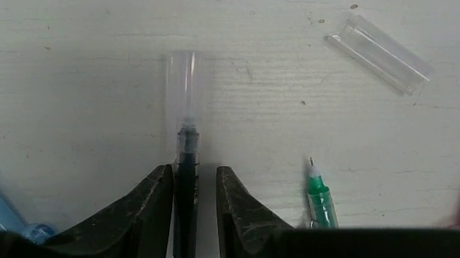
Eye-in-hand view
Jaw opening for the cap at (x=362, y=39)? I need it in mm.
Roughly 16 mm.

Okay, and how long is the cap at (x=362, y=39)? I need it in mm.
41 mm or so.

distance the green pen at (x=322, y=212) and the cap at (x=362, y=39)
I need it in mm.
The distance is about 75 mm.

